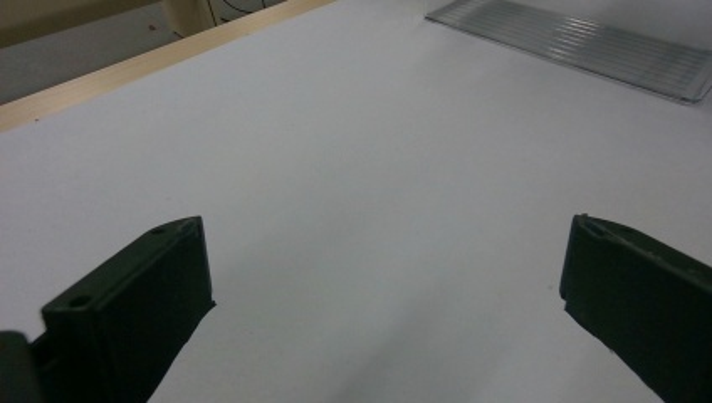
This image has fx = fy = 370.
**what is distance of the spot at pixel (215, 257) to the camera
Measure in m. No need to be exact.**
The depth is 0.20 m.

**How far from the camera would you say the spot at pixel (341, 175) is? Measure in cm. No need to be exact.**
Depth: 24 cm.

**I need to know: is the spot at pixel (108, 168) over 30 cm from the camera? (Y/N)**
N

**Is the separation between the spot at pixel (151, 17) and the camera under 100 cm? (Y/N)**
N

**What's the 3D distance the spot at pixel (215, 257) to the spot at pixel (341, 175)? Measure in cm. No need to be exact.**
approx 9 cm

